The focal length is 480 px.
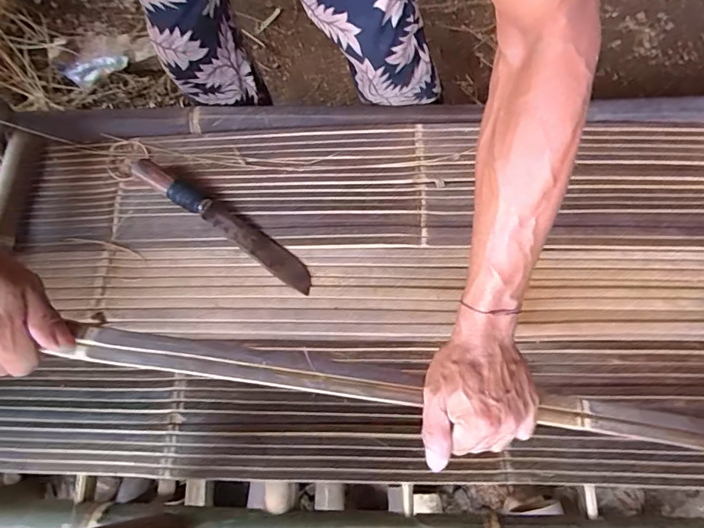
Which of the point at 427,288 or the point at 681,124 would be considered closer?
the point at 427,288

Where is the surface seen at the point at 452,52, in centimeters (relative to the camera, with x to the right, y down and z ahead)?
(25.8, -54.2, 122.0)

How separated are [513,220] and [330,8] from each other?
419 mm

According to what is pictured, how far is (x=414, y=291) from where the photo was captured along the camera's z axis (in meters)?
0.669

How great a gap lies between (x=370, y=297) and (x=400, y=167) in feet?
0.720

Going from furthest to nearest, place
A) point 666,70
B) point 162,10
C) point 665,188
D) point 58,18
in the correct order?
point 58,18
point 666,70
point 665,188
point 162,10

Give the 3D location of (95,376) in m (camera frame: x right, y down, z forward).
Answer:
(-0.360, 0.158, 0.692)

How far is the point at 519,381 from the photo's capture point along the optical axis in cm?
40.3

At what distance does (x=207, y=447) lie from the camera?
63.2cm

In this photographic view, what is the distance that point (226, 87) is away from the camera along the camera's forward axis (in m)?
0.776

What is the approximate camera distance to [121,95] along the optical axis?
4.038 ft

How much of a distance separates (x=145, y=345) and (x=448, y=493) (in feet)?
2.290

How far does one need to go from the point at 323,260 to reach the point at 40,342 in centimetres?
39.5

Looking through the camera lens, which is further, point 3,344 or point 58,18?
point 58,18

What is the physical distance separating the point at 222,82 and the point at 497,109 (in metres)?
0.542

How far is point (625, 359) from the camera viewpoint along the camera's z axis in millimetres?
629

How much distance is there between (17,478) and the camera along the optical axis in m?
0.932

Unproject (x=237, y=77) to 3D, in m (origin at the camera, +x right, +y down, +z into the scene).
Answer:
(-0.187, -0.303, 0.785)

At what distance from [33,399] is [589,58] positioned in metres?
0.782

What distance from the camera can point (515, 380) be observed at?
39.9 cm

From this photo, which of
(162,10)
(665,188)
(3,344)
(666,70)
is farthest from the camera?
(666,70)

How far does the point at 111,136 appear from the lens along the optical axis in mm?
815

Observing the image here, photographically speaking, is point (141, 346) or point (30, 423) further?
point (30, 423)
